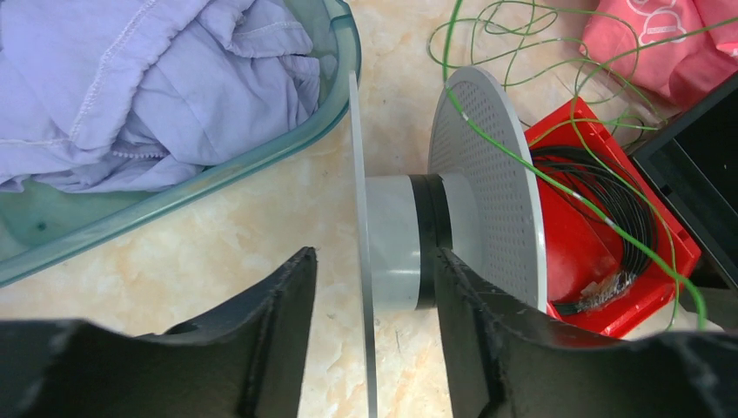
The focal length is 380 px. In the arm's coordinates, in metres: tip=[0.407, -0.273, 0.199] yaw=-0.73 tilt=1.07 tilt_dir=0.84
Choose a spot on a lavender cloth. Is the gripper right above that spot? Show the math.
Lavender cloth: pixel (152, 86)
Spot straight below the gripper: (375, 257)
Offset right in the picture ≈ -0.157 m
Offset up in the picture ≈ 0.126 m
Picture right, in the arm's axes = (cos(yaw), sin(yaw)) = (cos(-0.73), sin(-0.73)) = (0.745, -0.667)
Picture up, in the arm's axes = (-sin(yaw), cos(yaw)) = (0.667, 0.745)
Move = offset right × picture right + offset up × picture up = -0.157 × (0.745, -0.667) + 0.126 × (0.667, 0.745) = (-0.033, 0.199) m
Goal = tip + move = (0.407, -0.273) + (-0.033, 0.199) = (0.374, -0.074) m
Distance to move = √((-0.033)² + 0.199²) = 0.202 m
Lined up (within 0.02 m)? 0.202 ≥ 0.02, so no
